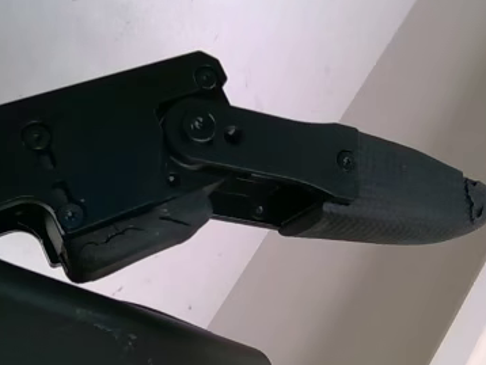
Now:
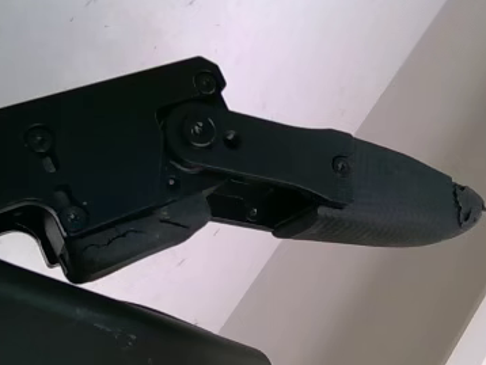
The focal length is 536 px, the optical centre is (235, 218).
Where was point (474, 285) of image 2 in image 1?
[468, 264]
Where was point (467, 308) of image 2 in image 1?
[462, 287]
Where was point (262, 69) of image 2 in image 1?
[244, 47]
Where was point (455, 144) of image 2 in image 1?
[445, 124]
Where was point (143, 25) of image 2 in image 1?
out of view
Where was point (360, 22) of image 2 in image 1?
out of view
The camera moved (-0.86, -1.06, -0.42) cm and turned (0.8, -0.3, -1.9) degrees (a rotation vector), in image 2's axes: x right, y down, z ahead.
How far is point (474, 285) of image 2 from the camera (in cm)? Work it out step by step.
Same point in image 1: (468, 264)
Lens distortion: small
With the camera's turn undone = (468, 264) rotated by (-0.8, 0.3, 1.9) degrees = (470, 279)
Parallax in y = 279 - 285 = -6 px, too small to triangulate
Depth by eye ~ 93.7 cm
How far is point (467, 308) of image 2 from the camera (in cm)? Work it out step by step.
Same point in image 1: (462, 287)
Lens distortion: small
With the camera's turn undone = (462, 287) rotated by (-0.8, 0.3, 1.9) degrees = (463, 302)
Parallax in y = 302 - 308 = -6 px, too small to triangulate
Depth by eye ~ 92.8 cm
